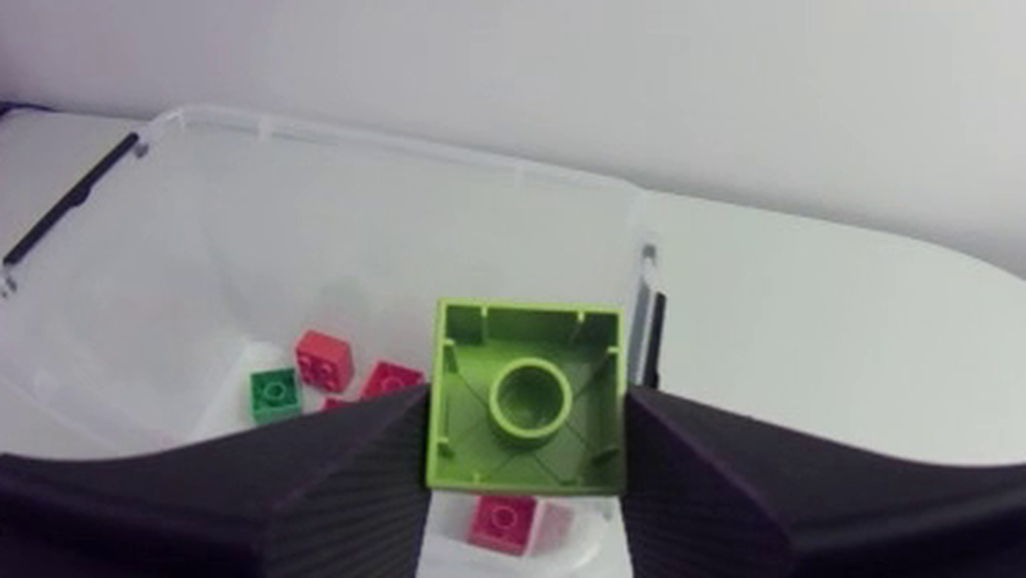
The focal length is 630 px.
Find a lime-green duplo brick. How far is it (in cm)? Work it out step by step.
Location: (532, 356)
Opposite edges: (524, 494), (534, 304)
Size in pixels = sqrt((534 - 524)^2 + (494 - 304)^2) = 190 px
Real size ≈ 3.2 cm
Depth = focal length * real size / size in pixels = 630 * 3.2 / 190 = 10.6 cm
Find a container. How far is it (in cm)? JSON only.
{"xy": [262, 227], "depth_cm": 34.7}
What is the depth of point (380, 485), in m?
0.070
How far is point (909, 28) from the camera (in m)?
0.441
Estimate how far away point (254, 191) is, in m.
0.333
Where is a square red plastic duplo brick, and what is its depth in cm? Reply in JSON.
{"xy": [323, 350], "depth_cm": 37.5}
